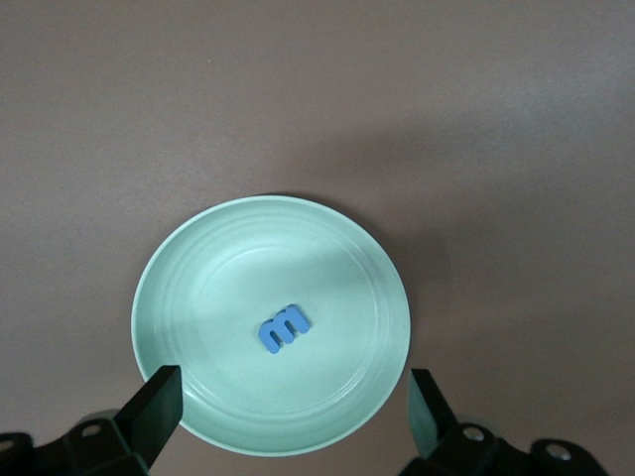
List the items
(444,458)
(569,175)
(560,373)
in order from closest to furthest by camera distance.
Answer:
(444,458), (569,175), (560,373)

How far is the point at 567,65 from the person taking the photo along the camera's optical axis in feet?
0.899

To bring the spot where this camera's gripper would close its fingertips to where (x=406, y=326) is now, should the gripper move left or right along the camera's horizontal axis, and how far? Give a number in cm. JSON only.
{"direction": "right", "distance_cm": 7.2}

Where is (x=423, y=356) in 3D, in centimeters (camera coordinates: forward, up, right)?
(31.1, -9.3, 8.3)

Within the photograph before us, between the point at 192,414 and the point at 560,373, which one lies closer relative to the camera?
the point at 192,414

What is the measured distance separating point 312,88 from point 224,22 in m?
0.074

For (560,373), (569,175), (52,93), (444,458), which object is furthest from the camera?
(560,373)

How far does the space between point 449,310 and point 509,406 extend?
0.103 metres

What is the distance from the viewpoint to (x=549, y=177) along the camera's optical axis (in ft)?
0.945

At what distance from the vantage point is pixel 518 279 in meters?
0.302

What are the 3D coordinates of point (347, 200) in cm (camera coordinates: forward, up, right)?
(28.6, 3.1, 2.0)

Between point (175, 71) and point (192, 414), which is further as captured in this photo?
point (192, 414)

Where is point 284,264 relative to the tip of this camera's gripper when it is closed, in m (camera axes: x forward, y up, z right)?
(0.123, 0.046, -0.017)

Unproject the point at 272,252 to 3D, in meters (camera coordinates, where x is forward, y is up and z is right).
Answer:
(0.284, -0.007, -0.036)

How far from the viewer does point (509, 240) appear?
0.296 metres

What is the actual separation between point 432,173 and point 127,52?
0.757ft

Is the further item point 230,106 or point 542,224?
point 542,224

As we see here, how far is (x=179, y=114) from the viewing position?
0.888 feet

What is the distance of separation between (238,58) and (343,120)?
0.085 metres

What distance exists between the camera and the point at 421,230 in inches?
11.50

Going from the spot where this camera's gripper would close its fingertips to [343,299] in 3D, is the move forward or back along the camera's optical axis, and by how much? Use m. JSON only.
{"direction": "forward", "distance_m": 0.128}

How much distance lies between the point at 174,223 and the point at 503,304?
0.263 meters

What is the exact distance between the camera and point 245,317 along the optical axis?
0.294m

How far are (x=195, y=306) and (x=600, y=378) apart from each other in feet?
1.108

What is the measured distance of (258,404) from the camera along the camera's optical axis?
30.5 cm

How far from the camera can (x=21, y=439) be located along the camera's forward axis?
99 mm

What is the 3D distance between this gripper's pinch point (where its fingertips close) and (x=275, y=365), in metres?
0.144
